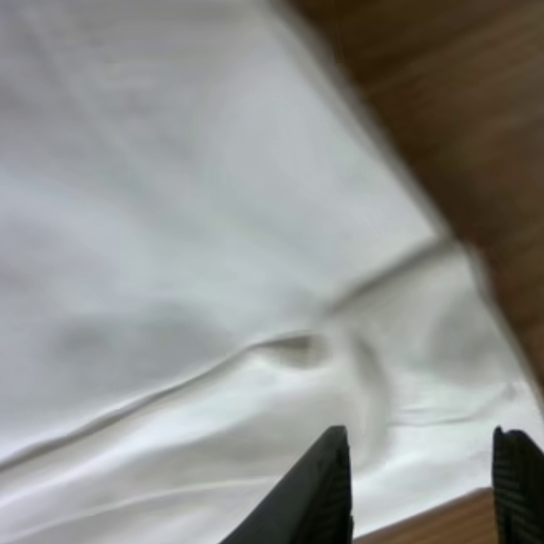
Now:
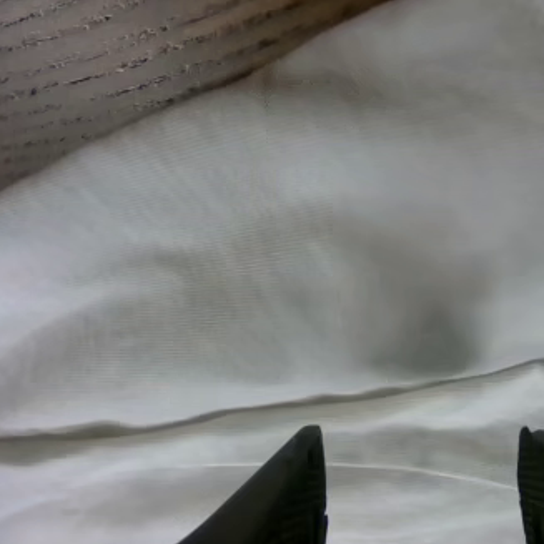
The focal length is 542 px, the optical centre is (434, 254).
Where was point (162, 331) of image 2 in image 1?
out of view
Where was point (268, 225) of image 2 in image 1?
out of view
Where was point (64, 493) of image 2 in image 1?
out of view
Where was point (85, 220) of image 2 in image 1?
out of view
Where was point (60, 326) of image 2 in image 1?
out of view
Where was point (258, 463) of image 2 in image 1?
[5, 537]
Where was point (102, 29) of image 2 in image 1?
out of view
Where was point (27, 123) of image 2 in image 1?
out of view
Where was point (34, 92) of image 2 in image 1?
out of view
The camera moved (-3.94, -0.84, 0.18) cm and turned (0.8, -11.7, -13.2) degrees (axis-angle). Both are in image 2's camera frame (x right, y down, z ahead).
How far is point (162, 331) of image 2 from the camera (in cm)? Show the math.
Same point in image 1: out of view, so can't triangulate
Estimated depth ≈ 12.2 cm
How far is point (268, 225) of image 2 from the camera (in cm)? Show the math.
Same point in image 1: out of view, so can't triangulate
Estimated depth ≈ 10.7 cm
